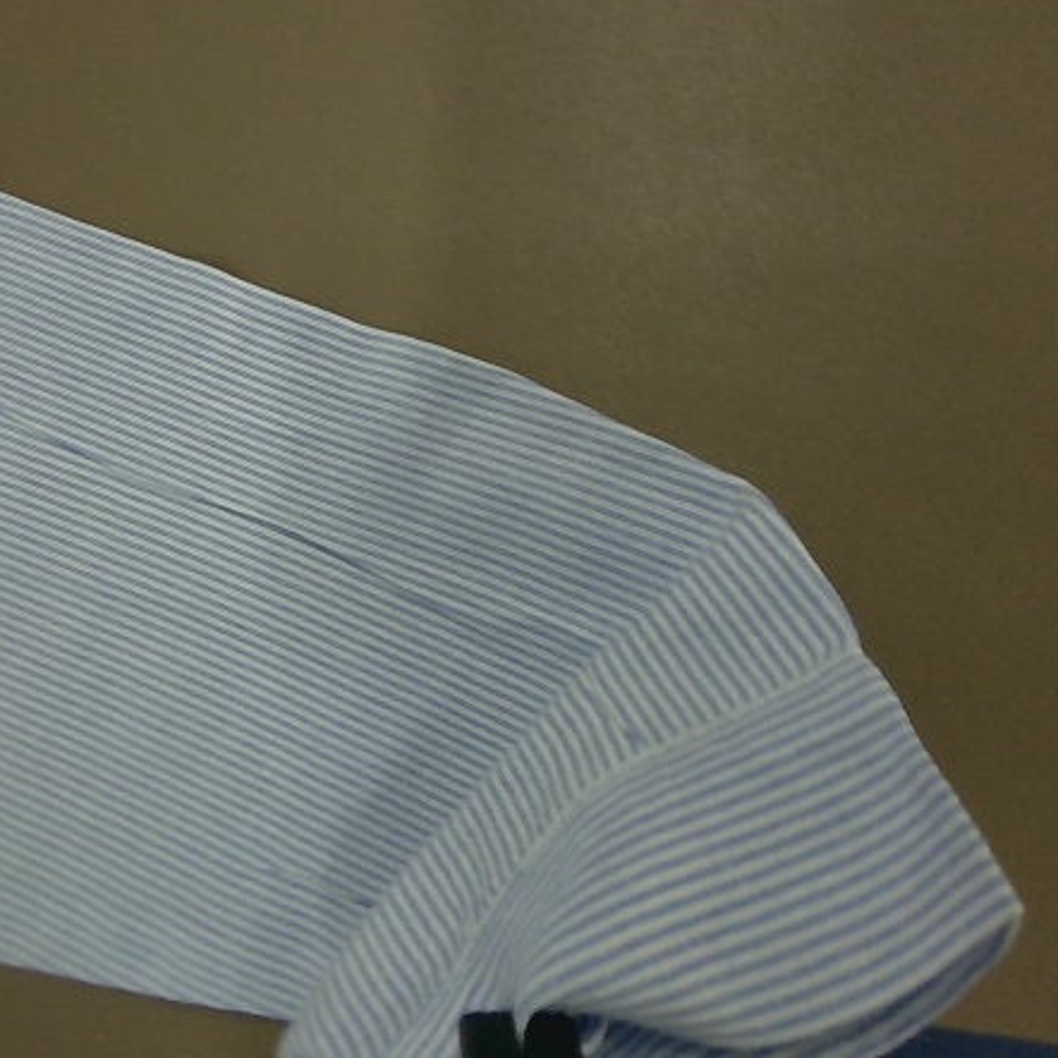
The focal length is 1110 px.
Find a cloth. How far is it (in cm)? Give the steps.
Pixel: (144, 625)
Opposite edges: (181, 999), (386, 333)
Apparent size = √((386 - 181)² + (999 - 333)²) = 697 px
Real size ≈ 14.6 cm
Depth = focal length × real size / apparent size = 1110 × 14.6 / 697 = 23.3 cm
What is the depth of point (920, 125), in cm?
23.1
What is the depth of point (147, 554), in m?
0.243
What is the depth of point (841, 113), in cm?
23.3
